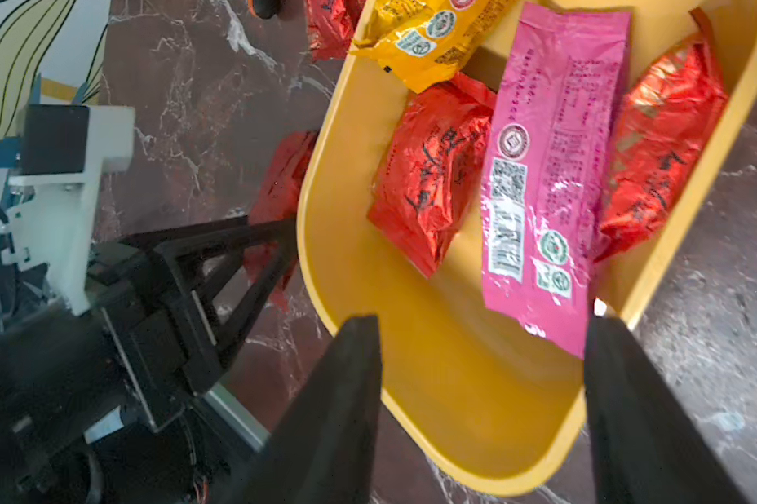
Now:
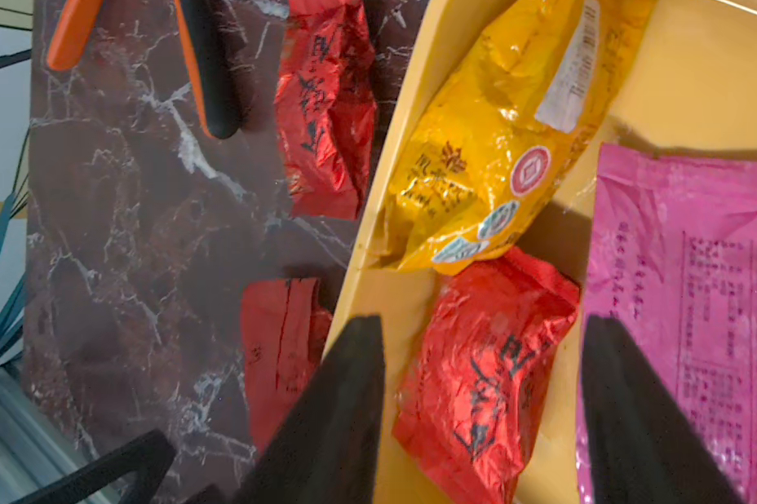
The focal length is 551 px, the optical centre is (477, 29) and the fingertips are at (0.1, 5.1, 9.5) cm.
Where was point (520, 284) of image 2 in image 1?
[461, 98]
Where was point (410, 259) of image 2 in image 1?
[381, 43]
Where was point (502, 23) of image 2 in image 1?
out of view
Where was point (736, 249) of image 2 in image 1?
[599, 65]
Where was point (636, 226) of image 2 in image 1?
[539, 51]
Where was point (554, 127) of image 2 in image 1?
out of view
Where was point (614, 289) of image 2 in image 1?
[517, 87]
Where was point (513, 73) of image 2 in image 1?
out of view
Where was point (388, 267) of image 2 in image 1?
[368, 47]
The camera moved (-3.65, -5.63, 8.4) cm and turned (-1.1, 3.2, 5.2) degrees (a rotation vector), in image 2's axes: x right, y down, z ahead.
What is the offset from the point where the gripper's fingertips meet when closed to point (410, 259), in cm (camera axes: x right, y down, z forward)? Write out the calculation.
In image 1: (381, 43)
Lens distortion: small
Without the rotation = (381, 43) rotated by (1.1, -3.2, -5.2) degrees = (350, 43)
Disparity in y = 43 - 259 = -216 px
Pixels from centre = 43 - 29 = 14 px
Depth = (focal length * move down - pixels from centre * move ahead) / disparity = (551 * (-5.63) - 14 * 8.4) / (-216) = (-3102.13 - 117.6) / (-216) = -3219.73 / (-216) = 14.9 cm
Right of the camera ≈ -1.8 cm
Down from the camera ≈ 5.8 cm
From the fingertips = (right, down, depth) - fingertips = (-1.8, 5.8, 14.9) - (0.1, 5.1, 9.5) = (-1.9, 0.7, 5.4) cm
Is that point where the fingertips would close? no
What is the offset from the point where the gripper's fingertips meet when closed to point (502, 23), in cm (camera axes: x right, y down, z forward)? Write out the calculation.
In image 1: out of view, so can't triangulate
Depth ≈ 16.1 cm
Right of the camera = (x - centre x) * depth / focal length = (502 - 477) * 16.1 / 551 = 0.7 cm
Down from the camera = (y - centre y) * depth / focal length = (23 - 29) * 16.1 / 551 = -0.2 cm
From the fingertips = (right, down, depth) - fingertips = (0.7, -0.2, 16.1) - (0.1, 5.1, 9.5) = (0.6, -5.3, 6.6) cm
Is that point where the fingertips would close? no
